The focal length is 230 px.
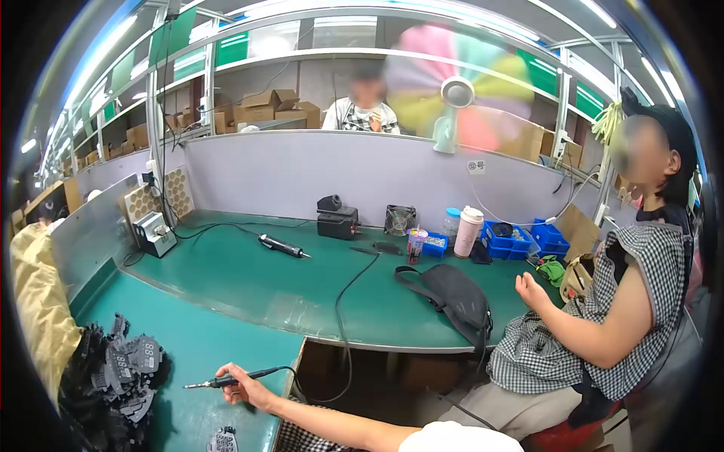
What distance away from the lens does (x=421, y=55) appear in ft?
1.502

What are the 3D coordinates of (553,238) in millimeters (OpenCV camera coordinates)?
(902, 19, 840)

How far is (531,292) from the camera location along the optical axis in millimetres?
457

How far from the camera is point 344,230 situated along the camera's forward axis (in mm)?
904

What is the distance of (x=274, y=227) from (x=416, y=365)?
836 mm

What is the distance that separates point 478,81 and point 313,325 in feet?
2.566

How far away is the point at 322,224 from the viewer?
905 millimetres

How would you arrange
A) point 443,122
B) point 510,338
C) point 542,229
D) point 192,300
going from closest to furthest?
point 510,338
point 192,300
point 443,122
point 542,229

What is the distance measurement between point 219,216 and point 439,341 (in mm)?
1107

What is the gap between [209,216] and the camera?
0.991 meters

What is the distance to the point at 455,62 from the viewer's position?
0.442 meters

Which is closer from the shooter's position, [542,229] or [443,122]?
[443,122]

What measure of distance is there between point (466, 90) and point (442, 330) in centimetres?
66.0

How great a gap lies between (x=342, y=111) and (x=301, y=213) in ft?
2.441

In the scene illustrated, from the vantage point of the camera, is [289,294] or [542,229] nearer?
[289,294]

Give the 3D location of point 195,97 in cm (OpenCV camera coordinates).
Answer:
(-276.6, -225.4, 251.9)

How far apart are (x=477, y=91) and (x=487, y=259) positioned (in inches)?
25.45

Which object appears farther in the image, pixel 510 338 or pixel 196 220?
pixel 196 220

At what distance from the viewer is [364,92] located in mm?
1097

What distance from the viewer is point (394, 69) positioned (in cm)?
57.3

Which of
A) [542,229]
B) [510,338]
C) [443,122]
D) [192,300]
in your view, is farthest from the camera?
[542,229]

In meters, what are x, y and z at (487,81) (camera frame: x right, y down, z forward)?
(0.328, -0.410, 0.452)

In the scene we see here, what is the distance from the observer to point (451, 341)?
0.534m
